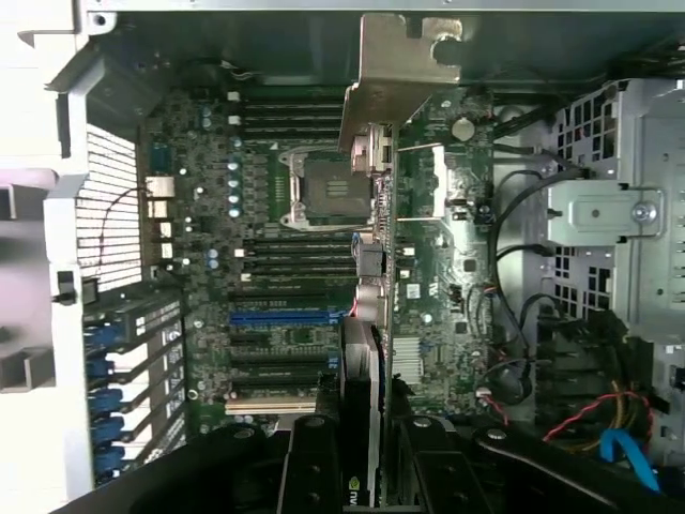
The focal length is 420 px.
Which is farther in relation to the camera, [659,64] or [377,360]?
[659,64]

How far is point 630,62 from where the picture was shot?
1.033 feet

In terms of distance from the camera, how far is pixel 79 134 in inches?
9.48

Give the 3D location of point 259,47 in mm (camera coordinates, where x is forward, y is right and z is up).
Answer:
(290, -57, 148)

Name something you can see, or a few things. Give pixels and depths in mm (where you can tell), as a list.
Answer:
- processor socket [320,187]: 378 mm
- green motherboard [428,278]: 388 mm
- gpu [368,263]

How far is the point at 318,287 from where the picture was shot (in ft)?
1.263

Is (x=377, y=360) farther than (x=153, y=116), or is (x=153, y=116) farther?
(x=153, y=116)

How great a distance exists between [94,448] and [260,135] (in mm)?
268

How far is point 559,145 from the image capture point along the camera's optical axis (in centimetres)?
38.8

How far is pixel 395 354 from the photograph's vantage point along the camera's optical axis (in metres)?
0.389

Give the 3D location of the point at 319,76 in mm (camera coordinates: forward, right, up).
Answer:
(357, -19, 158)

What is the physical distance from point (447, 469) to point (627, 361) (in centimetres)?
30.1

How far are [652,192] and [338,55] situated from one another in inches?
9.95

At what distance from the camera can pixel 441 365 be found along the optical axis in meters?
0.395

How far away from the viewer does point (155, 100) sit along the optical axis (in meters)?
0.316

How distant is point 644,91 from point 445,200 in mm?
160

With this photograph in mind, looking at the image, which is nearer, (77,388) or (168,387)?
(77,388)

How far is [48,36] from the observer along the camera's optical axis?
225mm
